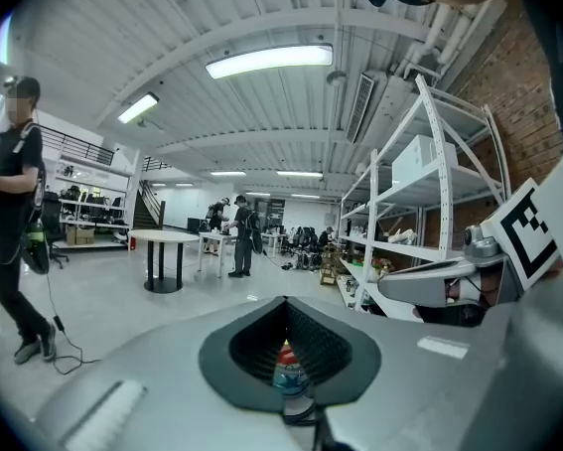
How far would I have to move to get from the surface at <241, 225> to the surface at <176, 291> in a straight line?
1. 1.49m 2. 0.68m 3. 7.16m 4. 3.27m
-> 1
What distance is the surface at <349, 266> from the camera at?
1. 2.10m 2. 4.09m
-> 1
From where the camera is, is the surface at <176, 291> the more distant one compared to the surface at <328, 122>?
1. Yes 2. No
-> 2
